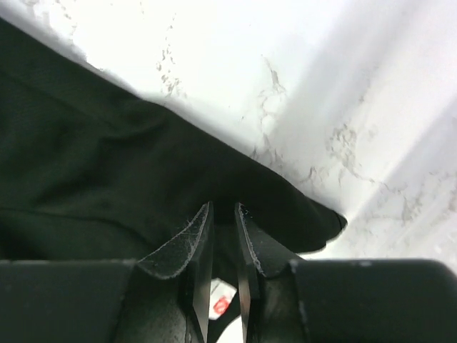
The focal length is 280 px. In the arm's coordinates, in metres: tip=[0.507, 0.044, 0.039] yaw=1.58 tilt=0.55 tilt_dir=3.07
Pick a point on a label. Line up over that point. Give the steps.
Label: at (222, 308)
Where the gripper would land: (222, 200)
Error right in the picture ≈ -0.001 m
Error up in the picture ≈ -0.087 m
Picture right, in the arm's axes = (cos(yaw), sin(yaw)) = (cos(1.58), sin(1.58)) = (-0.009, 1.000)
Picture up, in the arm's axes = (-sin(yaw), cos(yaw)) = (-1.000, -0.009)
Move = error right × picture right + error up × picture up = -0.001 × (-0.009, 1.000) + (-0.087) × (-1.000, -0.009) = (0.087, 0.000) m
New position = tip + move = (0.507, 0.044) + (0.087, 0.000) = (0.594, 0.044) m
Distance to move = √(0.087² + 0.000²) = 0.087 m
Lined up already (within 0.02 m)? 0.087 ≥ 0.02, so no
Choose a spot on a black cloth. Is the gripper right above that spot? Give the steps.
Black cloth: at (108, 158)
Where the gripper would land: (222, 200)
Error right in the picture ≈ -0.064 m
Error up in the picture ≈ 0.026 m
Picture right, in the arm's axes = (cos(yaw), sin(yaw)) = (cos(1.58), sin(1.58)) = (-0.009, 1.000)
Picture up, in the arm's axes = (-sin(yaw), cos(yaw)) = (-1.000, -0.009)
Move = error right × picture right + error up × picture up = -0.064 × (-0.009, 1.000) + 0.026 × (-1.000, -0.009) = (-0.025, -0.064) m
New position = tip + move = (0.507, 0.044) + (-0.025, -0.064) = (0.482, -0.020) m
Distance to move = √((-0.025)² + (-0.064)²) = 0.069 m
Lined up (within 0.02 m)? 0.069 ≥ 0.02, so no
